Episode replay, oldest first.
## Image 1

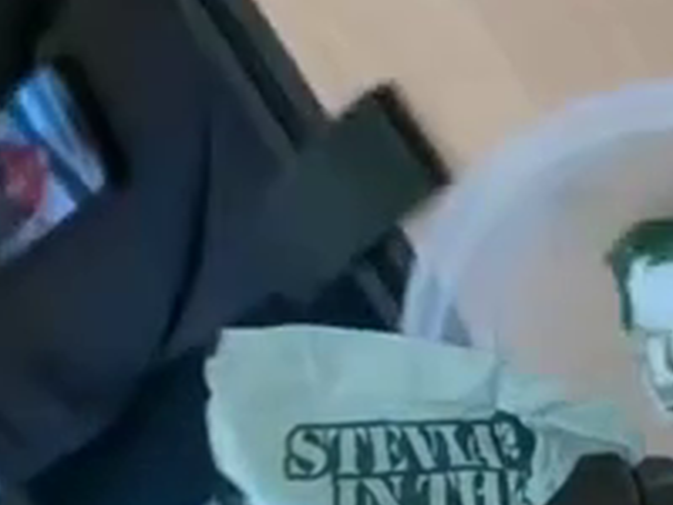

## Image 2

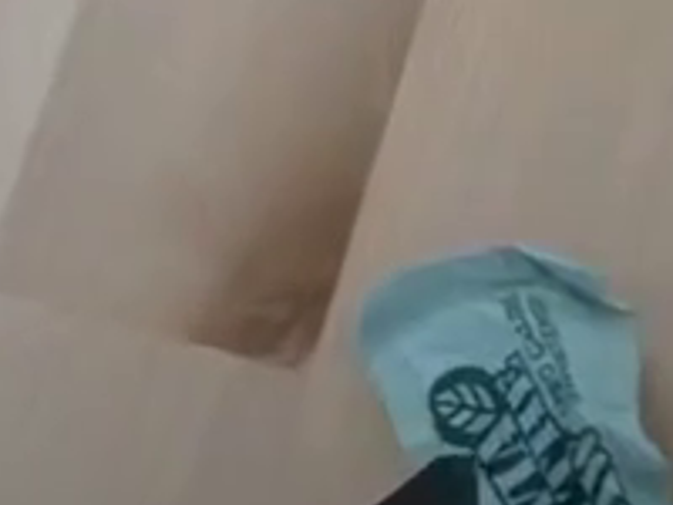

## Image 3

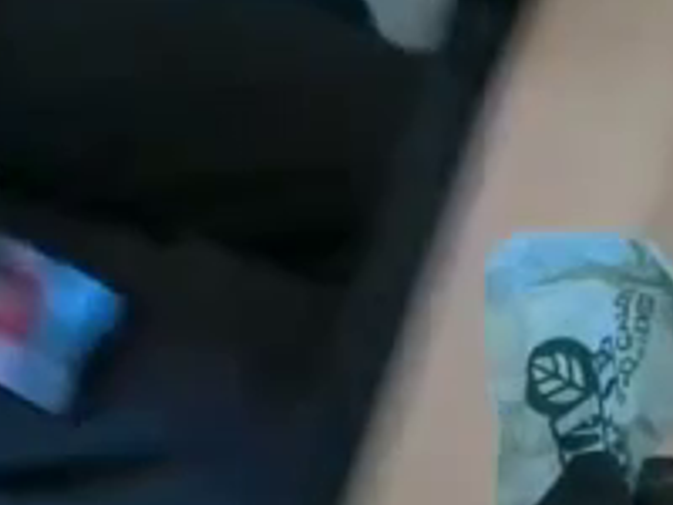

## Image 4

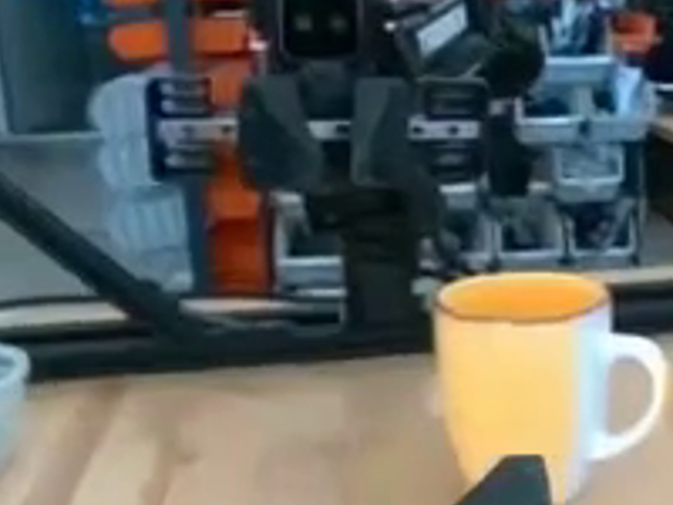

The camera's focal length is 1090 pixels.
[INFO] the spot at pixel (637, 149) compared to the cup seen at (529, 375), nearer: cup seen at (529, 375)
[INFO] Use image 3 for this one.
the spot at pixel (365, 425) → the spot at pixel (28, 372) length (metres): 0.353
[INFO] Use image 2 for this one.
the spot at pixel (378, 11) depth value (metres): 0.137
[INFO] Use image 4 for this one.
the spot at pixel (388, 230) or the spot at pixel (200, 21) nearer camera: spot at pixel (388, 230)
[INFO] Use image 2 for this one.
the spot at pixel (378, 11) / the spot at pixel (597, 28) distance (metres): 0.028
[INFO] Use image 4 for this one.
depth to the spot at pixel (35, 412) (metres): 0.716
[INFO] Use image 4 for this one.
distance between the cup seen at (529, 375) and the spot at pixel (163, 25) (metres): 2.385
